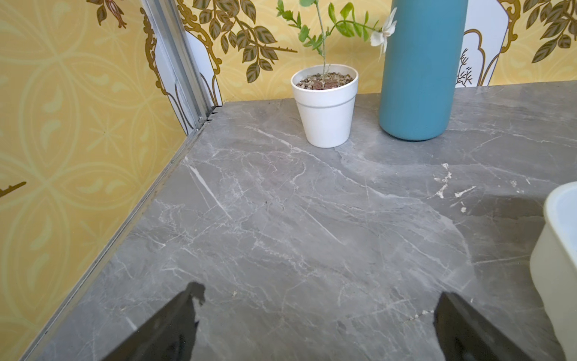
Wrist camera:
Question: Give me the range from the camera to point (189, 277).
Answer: Around 24.7 cm.

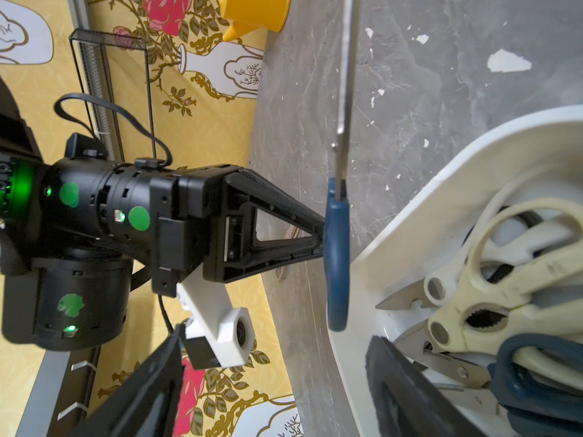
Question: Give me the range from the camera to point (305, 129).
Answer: Around 41.9 cm.

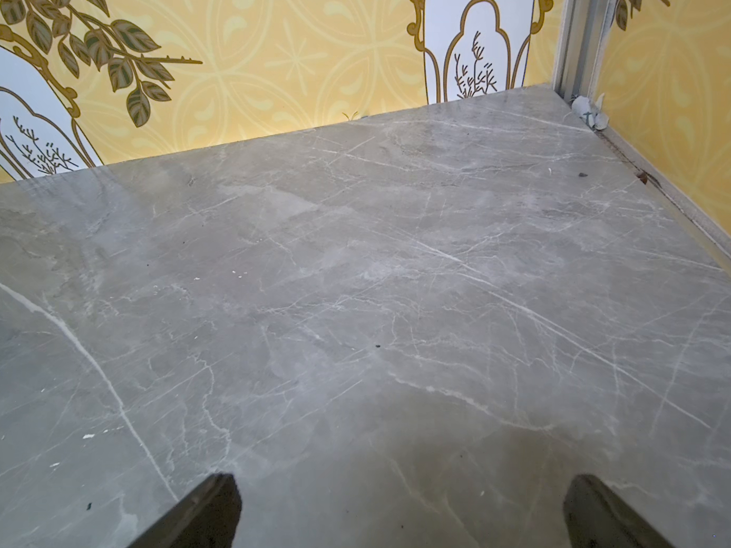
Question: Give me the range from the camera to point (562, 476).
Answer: Around 14.8 cm.

